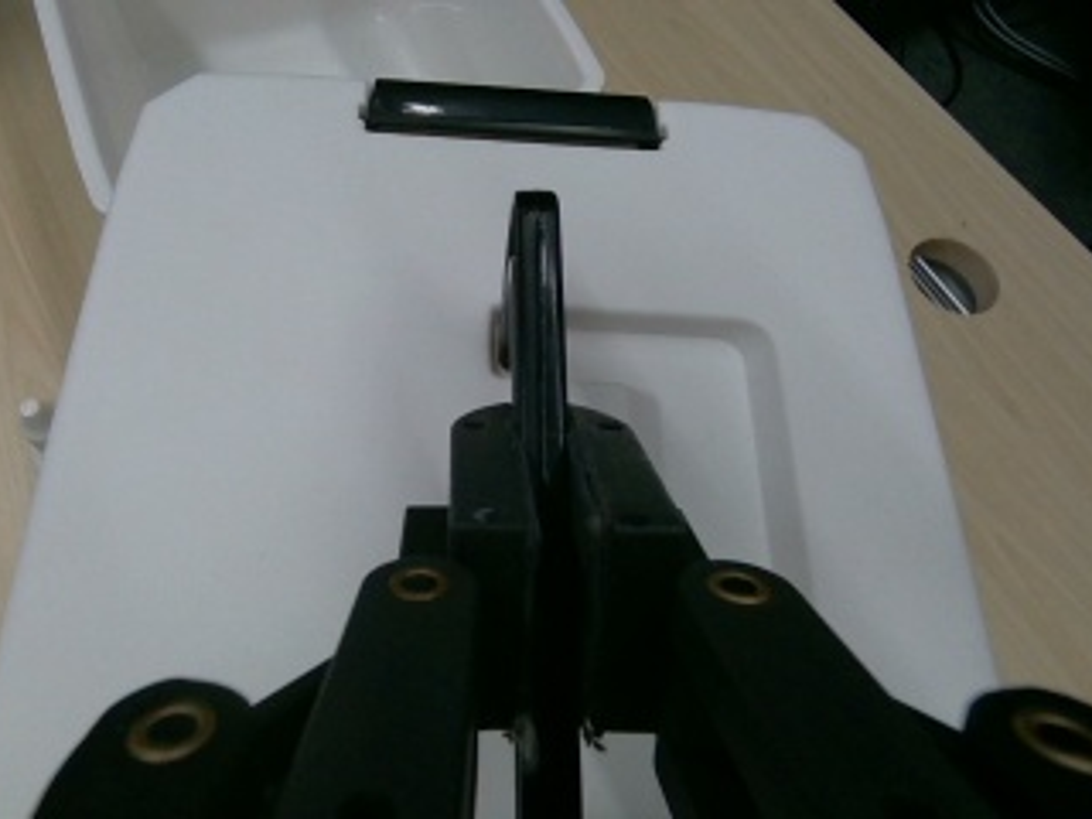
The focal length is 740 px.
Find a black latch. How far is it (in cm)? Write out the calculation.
Position in the image: (513, 110)
Edge pixels: (367, 104), (660, 123)
Size in the image = √((660 − 367)² + (123 − 104)²) = 294 px
True size ≈ 6.8 cm
Depth = focal length × true size ÷ size in the image = 740 × 6.8 ÷ 294 = 17.1 cm
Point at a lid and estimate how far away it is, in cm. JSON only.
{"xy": [281, 424], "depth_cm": 13.0}
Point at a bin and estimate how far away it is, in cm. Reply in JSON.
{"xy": [302, 35], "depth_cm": 43.4}
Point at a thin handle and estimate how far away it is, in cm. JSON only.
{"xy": [534, 322], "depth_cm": 10.2}
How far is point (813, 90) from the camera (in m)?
0.454
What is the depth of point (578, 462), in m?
0.089
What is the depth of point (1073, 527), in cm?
35.7
